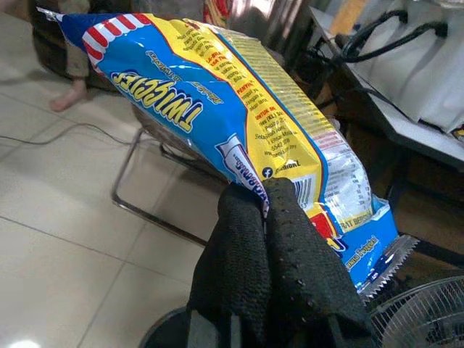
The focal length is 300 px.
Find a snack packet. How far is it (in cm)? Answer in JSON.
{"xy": [217, 94], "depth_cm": 10.4}
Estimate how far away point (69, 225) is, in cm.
88.8
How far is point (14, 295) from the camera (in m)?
0.72
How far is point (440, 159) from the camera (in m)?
0.46
